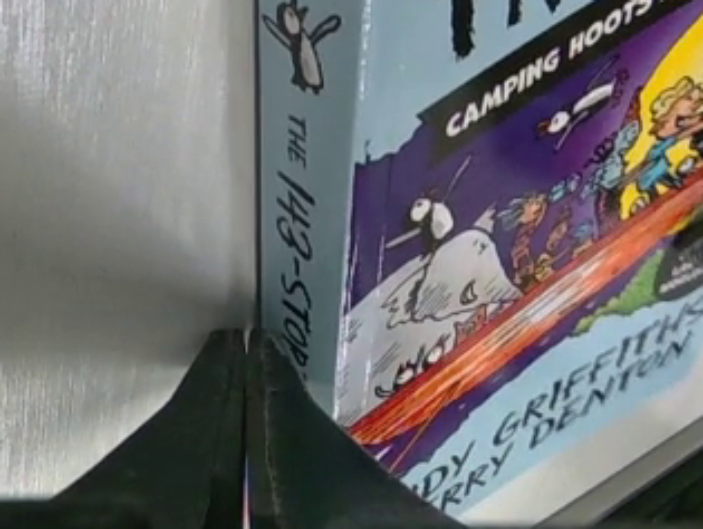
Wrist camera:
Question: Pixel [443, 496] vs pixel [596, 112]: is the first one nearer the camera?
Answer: no

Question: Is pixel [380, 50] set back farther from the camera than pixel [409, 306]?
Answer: no

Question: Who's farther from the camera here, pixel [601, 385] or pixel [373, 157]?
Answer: pixel [601, 385]

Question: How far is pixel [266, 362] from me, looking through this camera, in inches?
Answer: 4.8 inches

